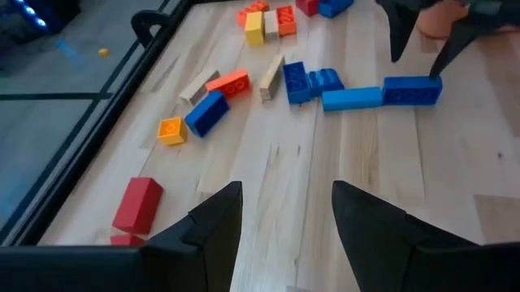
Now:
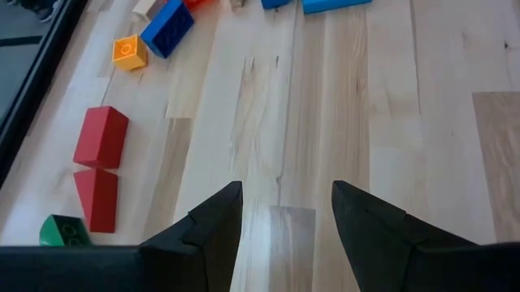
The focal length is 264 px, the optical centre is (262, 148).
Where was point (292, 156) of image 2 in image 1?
[310, 239]
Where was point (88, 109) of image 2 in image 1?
[132, 179]
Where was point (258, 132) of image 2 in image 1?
[279, 213]
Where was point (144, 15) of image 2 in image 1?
[188, 99]
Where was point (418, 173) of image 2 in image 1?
hidden
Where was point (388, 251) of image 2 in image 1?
on the gripper
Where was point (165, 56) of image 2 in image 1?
[201, 136]
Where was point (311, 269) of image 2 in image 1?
out of view
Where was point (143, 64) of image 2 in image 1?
[182, 141]
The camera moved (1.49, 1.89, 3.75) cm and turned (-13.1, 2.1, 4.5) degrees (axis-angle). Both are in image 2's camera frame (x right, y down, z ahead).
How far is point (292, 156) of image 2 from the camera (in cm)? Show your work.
In image 1: (310, 239)
Lens distortion: small
With the camera's turn undone = (310, 239) rotated by (13.1, -2.1, -4.5) degrees = (302, 172)
Disparity in y = 172 − 156 = 16 px
Pixels from centre = 172 − 148 = 24 px
Depth = (focal length × move down − pixels from centre × move ahead) ÷ disparity = (264 × 1.89 − 24 × 3.75) ÷ 16 = (498.96 − 90) ÷ 16 = 408.96 ÷ 16 = 25.6 cm
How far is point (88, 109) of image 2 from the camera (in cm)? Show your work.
In image 1: (132, 179)
Lens distortion: small
With the camera's turn undone = (132, 179) rotated by (13.1, -2.1, -4.5) degrees = (121, 129)
Disparity in x = 121 − 88 = 33 px
Pixels from centre = 121 − 262 = -141 px
Depth = (focal length × move right − pixels from centre × move ahead) ÷ disparity = (264 × 1.49 − (-141) × 3.75) ÷ 33 = (393.36 − (-528.75)) ÷ 33 = 922.11 ÷ 33 = 27.9 cm
